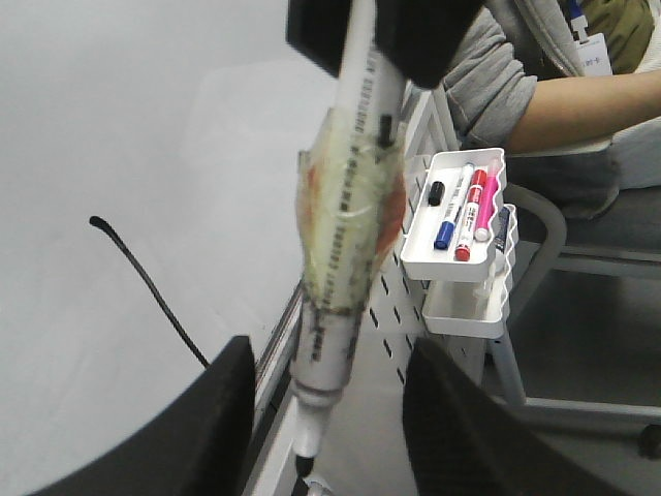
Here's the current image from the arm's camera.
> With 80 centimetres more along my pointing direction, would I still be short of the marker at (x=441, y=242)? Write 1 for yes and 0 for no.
0
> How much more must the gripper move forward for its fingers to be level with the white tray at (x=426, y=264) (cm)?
~36.5 centimetres
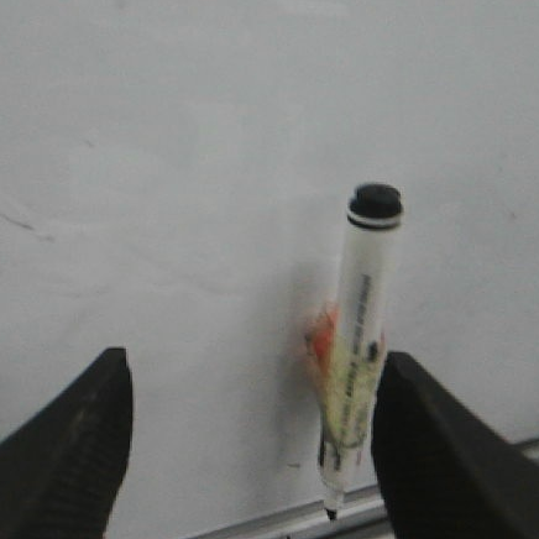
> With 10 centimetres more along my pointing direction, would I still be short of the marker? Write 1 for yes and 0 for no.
0
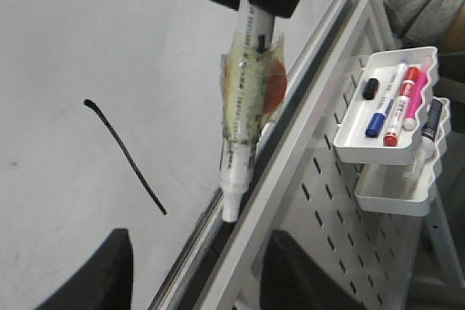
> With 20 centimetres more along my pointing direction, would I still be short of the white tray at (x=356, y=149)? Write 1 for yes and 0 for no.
1
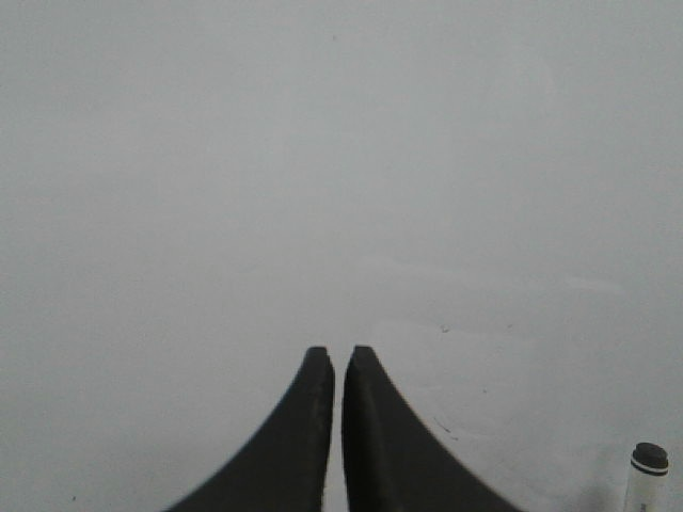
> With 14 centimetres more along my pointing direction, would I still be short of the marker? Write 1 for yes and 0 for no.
0
